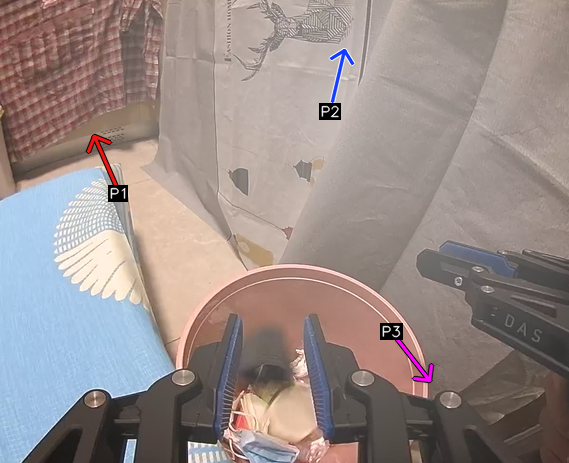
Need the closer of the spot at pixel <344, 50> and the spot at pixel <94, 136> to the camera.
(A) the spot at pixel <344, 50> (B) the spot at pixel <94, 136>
A
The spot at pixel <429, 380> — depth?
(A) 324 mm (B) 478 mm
A
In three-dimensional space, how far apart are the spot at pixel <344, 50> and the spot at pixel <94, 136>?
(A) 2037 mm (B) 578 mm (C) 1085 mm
C
